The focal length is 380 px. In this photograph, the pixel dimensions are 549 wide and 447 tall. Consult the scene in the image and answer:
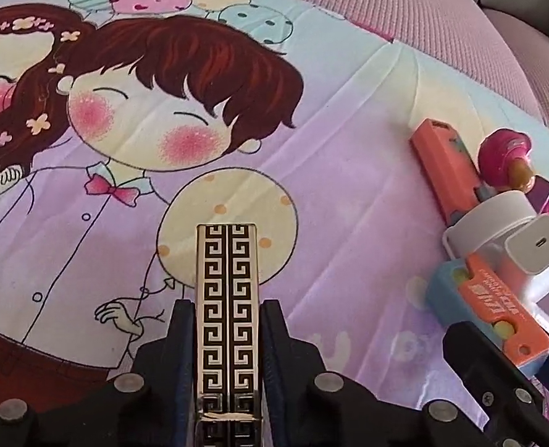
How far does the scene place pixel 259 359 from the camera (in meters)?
0.101

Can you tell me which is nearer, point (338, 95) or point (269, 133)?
point (269, 133)

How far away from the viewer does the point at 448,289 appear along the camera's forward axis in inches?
6.45

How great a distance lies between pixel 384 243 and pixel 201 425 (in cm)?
12.8

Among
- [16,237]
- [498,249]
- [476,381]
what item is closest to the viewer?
[476,381]

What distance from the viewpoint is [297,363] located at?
0.089 meters

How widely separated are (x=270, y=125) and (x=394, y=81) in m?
0.127

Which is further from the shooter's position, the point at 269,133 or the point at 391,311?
the point at 269,133

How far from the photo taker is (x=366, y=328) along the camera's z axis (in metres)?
0.160

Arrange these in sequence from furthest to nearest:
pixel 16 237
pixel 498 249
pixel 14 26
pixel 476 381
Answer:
pixel 14 26 > pixel 498 249 > pixel 16 237 > pixel 476 381

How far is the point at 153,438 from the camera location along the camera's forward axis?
64 mm

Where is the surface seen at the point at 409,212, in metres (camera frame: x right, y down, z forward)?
(0.075, -0.006, 0.200)

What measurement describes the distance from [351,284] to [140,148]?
119 mm

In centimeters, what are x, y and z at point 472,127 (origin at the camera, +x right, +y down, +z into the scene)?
(16.1, -7.5, 26.8)

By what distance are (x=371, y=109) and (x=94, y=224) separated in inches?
7.19

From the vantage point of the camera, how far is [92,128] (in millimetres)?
171

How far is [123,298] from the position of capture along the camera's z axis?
13.8 cm

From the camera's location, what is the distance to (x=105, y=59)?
19.4cm

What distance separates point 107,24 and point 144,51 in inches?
1.69

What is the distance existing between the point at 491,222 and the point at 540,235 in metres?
0.030

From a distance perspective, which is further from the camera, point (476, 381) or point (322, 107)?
point (322, 107)

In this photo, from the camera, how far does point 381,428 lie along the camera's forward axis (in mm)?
66

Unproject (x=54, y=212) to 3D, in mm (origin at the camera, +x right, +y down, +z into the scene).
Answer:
(-96, -5, 146)
